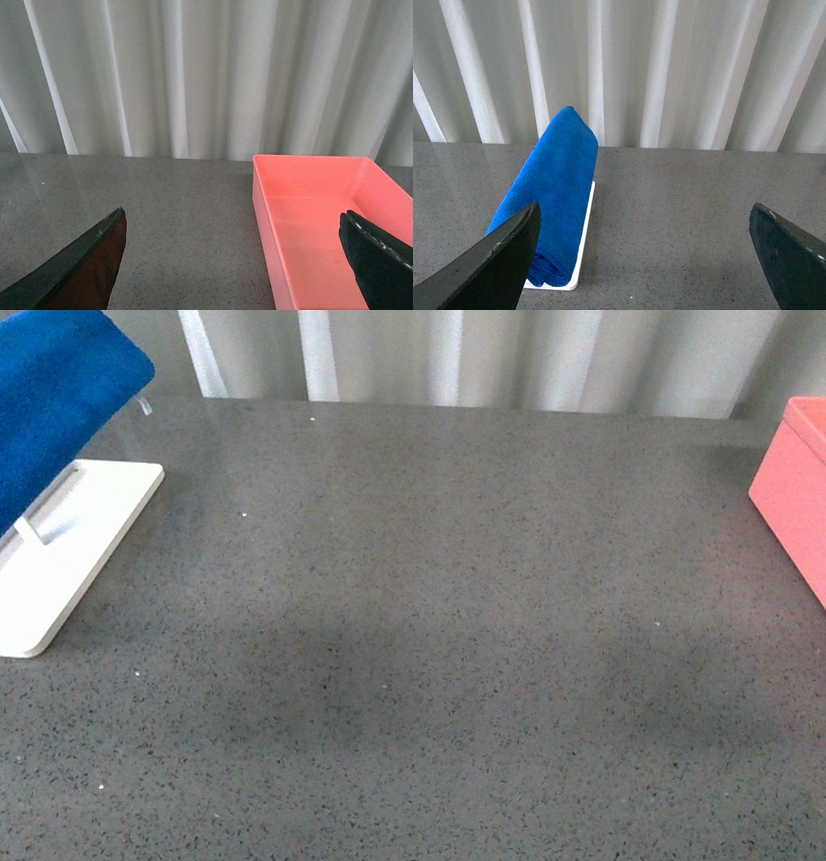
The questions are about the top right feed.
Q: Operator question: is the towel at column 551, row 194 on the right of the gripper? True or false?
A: false
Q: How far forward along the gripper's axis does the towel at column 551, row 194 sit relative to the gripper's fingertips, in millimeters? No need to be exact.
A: around 170 millimeters
